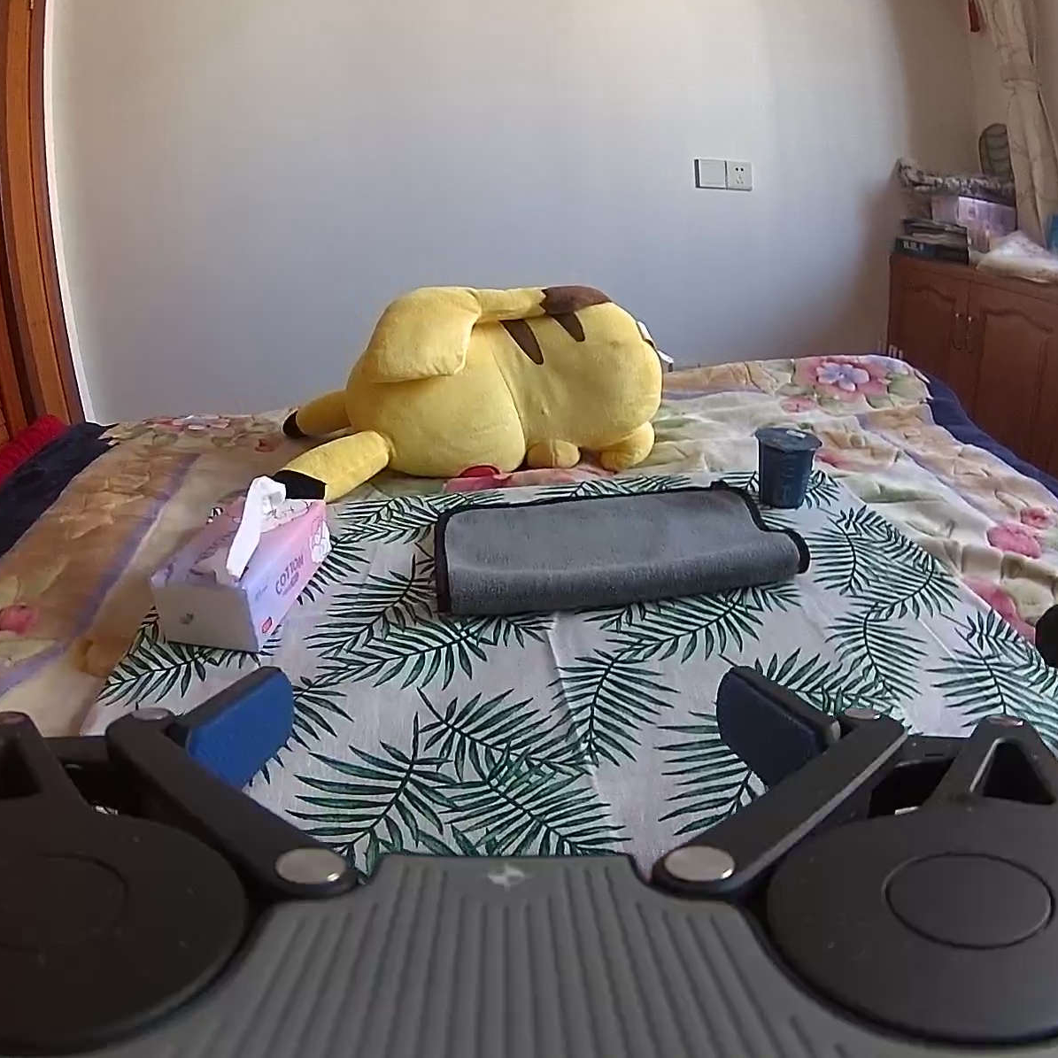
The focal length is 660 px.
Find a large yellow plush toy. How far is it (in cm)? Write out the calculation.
Pixel: (540, 376)
Opposite edges: (455, 287), (474, 467)
Apparent size = sqrt((474 - 455)^2 + (467 - 287)^2) = 181 px
Actual size ≈ 21.2 cm
Distance from the camera = focal length * actual size / apparent size = 660 * 21.2 / 181 = 77.3 cm
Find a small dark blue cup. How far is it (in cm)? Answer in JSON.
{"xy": [786, 452], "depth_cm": 58.4}
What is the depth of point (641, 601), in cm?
47.4
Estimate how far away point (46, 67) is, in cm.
117.7
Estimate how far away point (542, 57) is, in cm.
138.7
